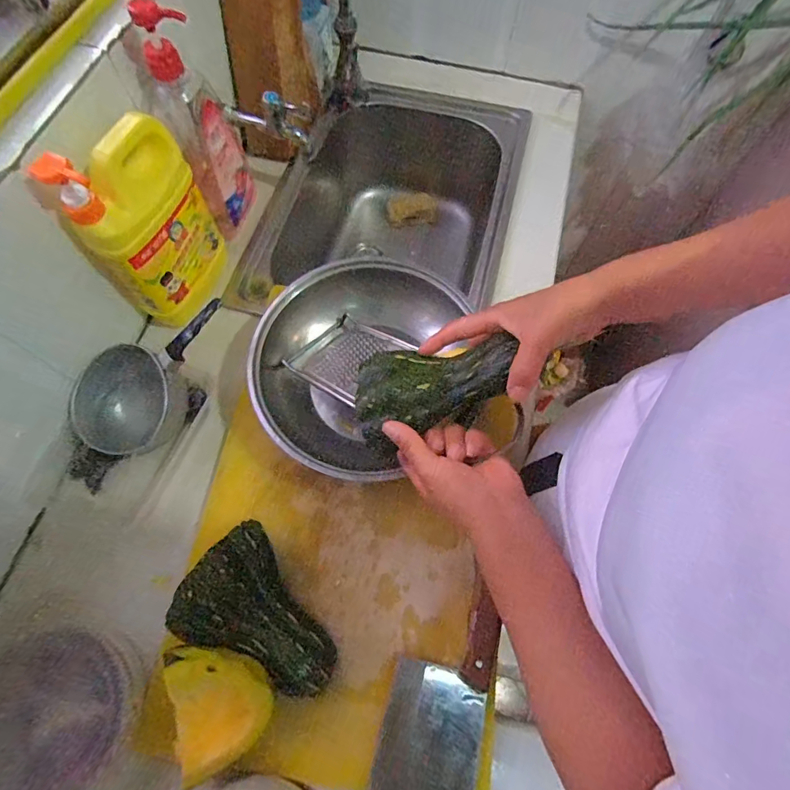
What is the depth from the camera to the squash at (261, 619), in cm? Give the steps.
Opposite edges: (215, 543), (313, 698)
Real size across the line of sight ≈ 17.9 cm
Apparent size = √((313 - 215)² + (698 - 543)²) = 183 px
Focal length ≈ 450 px
Distance from the camera = focal length · real size / apparent size = 450 · 17.9 / 183 = 44.0 cm
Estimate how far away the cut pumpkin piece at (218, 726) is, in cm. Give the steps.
Opposite edges: (187, 645), (187, 789)
Real size across the line of sight ≈ 12.6 cm
Apparent size = 789 - 645 = 144 px
Distance from the camera = focal length · real size / apparent size = 450 · 12.6 / 144 = 39.4 cm
